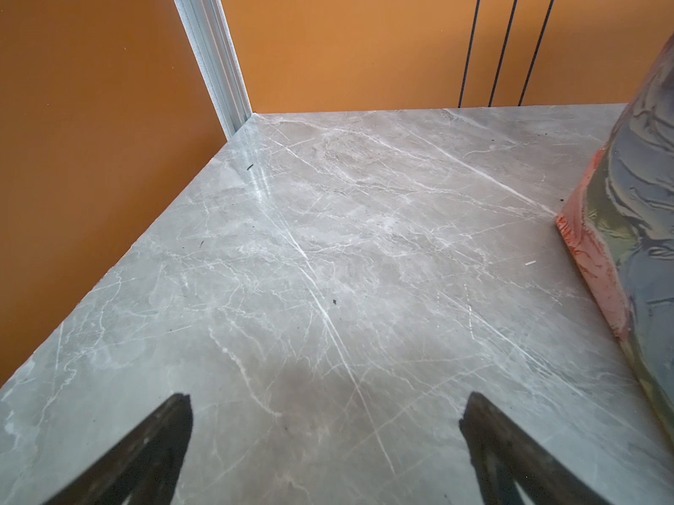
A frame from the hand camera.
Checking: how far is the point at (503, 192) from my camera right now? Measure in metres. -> 0.271
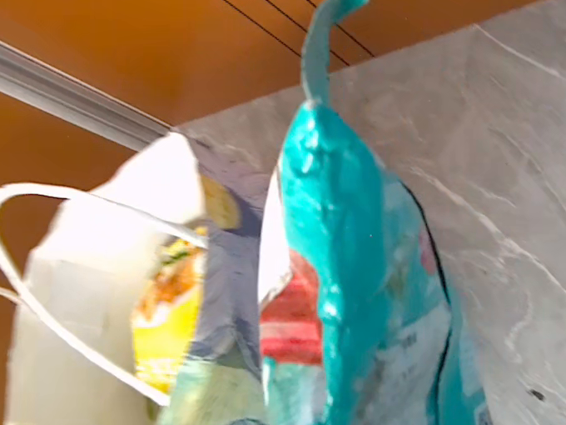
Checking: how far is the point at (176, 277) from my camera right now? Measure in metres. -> 0.332
